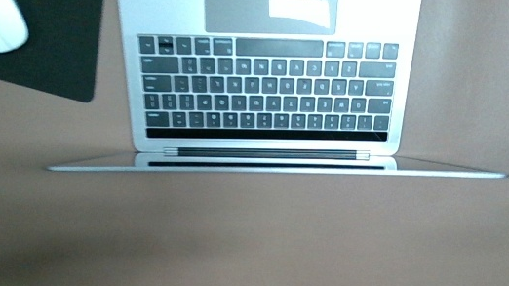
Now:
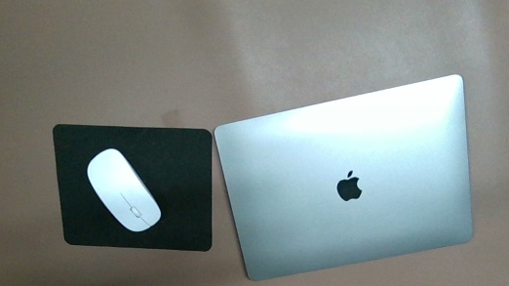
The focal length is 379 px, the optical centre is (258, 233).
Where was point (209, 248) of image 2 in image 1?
[90, 99]
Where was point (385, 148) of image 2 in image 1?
[325, 12]
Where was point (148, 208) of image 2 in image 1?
[9, 19]
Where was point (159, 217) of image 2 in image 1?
[25, 38]
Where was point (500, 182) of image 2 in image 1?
[444, 90]
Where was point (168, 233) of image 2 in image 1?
[35, 66]
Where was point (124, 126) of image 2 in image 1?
out of view
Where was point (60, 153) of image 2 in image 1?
out of view
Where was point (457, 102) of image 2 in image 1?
out of view
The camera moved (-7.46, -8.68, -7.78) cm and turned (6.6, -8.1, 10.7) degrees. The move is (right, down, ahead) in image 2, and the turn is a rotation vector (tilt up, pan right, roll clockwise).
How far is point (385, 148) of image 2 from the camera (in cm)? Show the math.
Same point in image 1: (325, 12)
Lens distortion: small
Corrected for the turn = (325, 12) rotated by (-6.6, 8.1, -10.7) degrees = (338, 49)
Disparity in y = 49 - 148 = -99 px
Pixels from centre = 49 - 233 = -184 px
Depth = (focal length * move down - pixels from centre * move ahead) / disparity = (379 * (-8.68) - (-184) * (-7.78)) / (-99) = (-3289.72 - 1431.52) / (-99) = -4721.24 / (-99) = 47.7 cm
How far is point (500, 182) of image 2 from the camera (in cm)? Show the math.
Same point in image 1: (444, 90)
Lens distortion: small
Corrected for the turn = (444, 90) rotated by (-6.6, 8.1, -10.7) degrees = (478, 91)
Disparity in y = 91 - 182 = -91 px
Pixels from centre = 91 - 233 = -142 px
Depth = (focal length * move down - pixels from centre * move ahead) / disparity = (379 * (-8.68) - (-142) * (-7.78)) / (-91) = (-3289.72 - 1104.76) / (-91) = -4394.48 / (-91) = 48.3 cm
